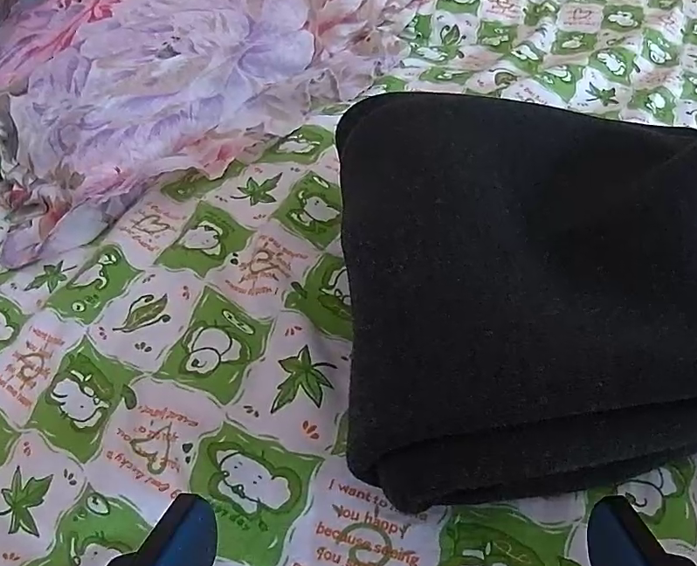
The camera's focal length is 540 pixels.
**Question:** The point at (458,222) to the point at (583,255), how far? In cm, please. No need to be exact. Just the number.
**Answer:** 4

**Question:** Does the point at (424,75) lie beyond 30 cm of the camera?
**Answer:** Yes

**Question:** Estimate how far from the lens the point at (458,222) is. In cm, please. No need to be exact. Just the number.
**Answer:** 16

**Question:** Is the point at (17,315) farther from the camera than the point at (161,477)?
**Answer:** Yes

